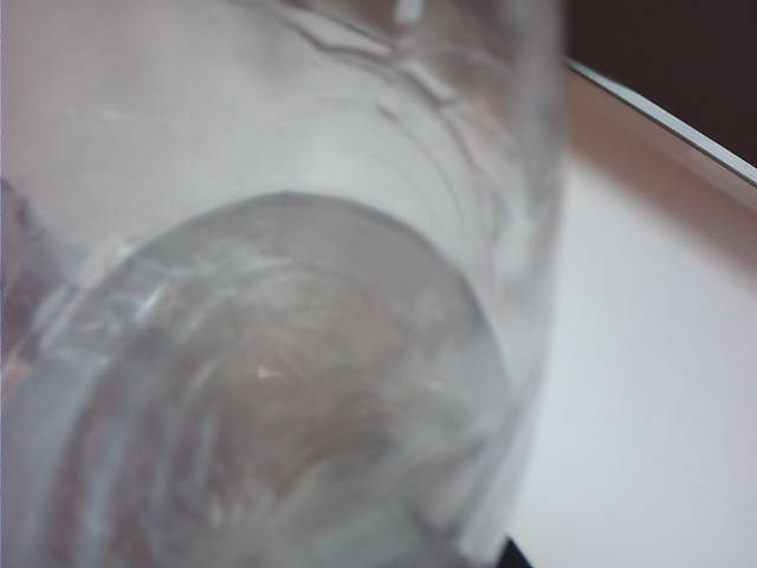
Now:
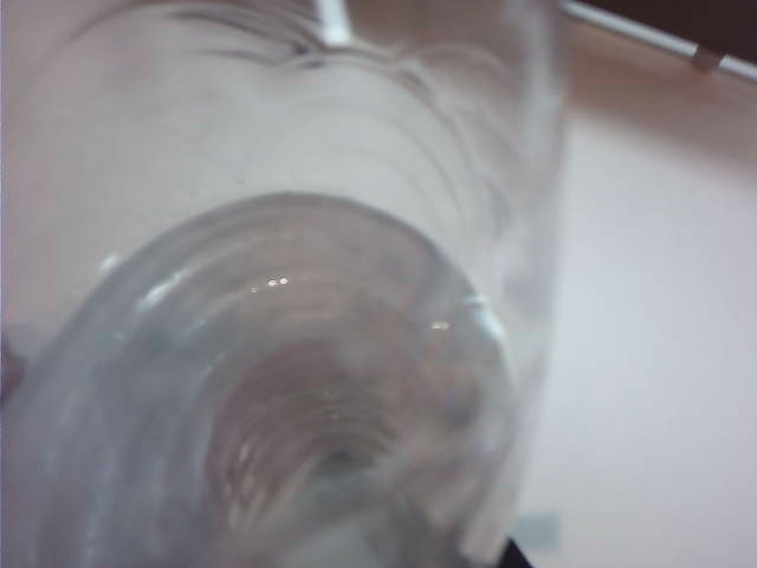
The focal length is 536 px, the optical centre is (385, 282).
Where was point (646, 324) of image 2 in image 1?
[701, 444]
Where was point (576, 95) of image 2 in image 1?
[673, 201]
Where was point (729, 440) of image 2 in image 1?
out of view
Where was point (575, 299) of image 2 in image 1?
[633, 395]
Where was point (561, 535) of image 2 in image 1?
out of view
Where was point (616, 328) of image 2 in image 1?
[670, 438]
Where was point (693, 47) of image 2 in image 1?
out of view
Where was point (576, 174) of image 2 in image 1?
[658, 273]
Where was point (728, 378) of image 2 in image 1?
out of view
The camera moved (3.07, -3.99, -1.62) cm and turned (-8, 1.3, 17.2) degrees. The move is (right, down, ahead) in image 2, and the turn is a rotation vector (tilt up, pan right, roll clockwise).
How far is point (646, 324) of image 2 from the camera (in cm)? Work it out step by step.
Same point in image 1: (701, 444)
Lens distortion: small
Without the rotation = (701, 444) rotated by (8, -1.3, -17.2) degrees = (701, 270)
Shift in x = 701 - 646 = 55 px
Pixels from centre = 701 - 385 = 316 px
Depth = (focal length * move right - pixels from centre * move ahead) / shift = (536 * 3.07 - 316 * (-1.62)) / 55 = (1645.52 - (-511.92)) / 55 = 2157.44 / 55 = 39.2 cm
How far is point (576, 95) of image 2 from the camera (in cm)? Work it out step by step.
Same point in image 1: (673, 201)
Lens distortion: small
Without the rotation = (673, 201) rotated by (8, -1.3, -17.2) degrees = (620, 41)
Shift in y = 41 - 95 = -54 px
Pixels from centre = 41 - 282 = -241 px
Depth = (focal length * move down - pixels from centre * move ahead) / shift = (536 * (-3.99) - (-241) * (-1.62)) / (-54) = (-2138.64 - 390.42) / (-54) = -2529.06 / (-54) = 46.8 cm
